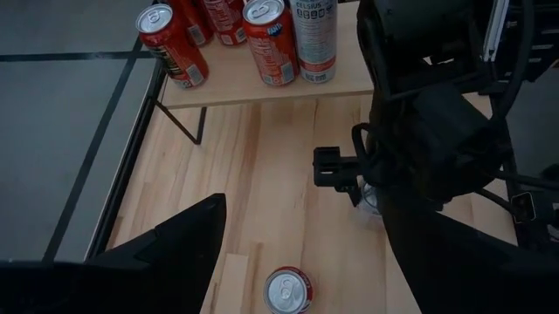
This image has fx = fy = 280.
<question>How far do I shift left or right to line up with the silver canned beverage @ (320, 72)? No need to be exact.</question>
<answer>5 cm right</answer>
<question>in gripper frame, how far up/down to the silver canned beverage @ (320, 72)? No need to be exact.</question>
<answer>3 cm up</answer>
